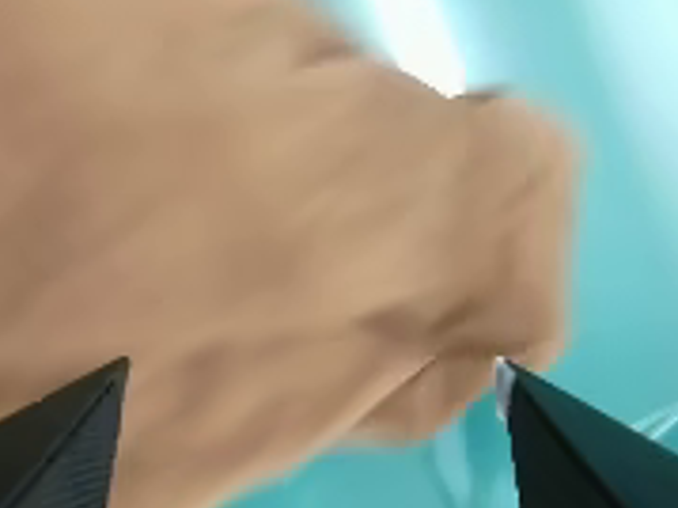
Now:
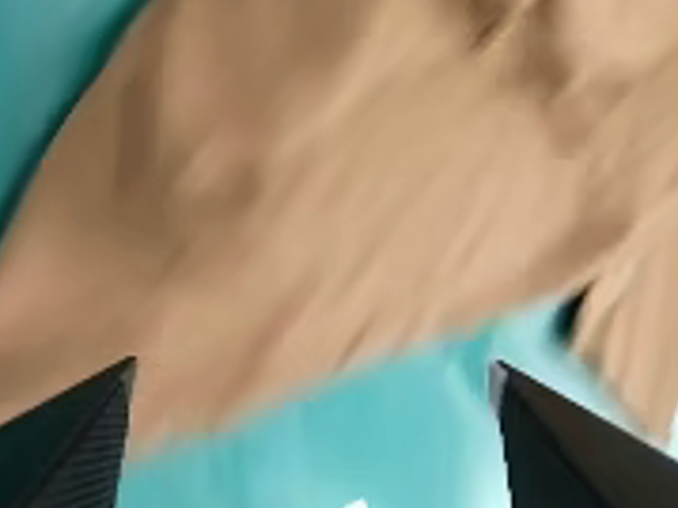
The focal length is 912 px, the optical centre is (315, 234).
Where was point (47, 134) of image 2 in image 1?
out of view
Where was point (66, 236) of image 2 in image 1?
out of view
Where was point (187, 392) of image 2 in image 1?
out of view
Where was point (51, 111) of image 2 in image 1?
out of view
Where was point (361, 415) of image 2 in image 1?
out of view
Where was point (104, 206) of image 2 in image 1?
out of view
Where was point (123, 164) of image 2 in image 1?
out of view
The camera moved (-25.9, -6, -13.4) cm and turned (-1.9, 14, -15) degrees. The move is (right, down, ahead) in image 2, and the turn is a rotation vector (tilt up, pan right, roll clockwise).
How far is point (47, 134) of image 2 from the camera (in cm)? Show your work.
Same point in image 1: out of view, so can't triangulate
Depth by eye ~ 28.0 cm
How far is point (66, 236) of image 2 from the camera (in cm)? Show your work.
Same point in image 1: out of view, so can't triangulate
Depth by eye ~ 28.6 cm
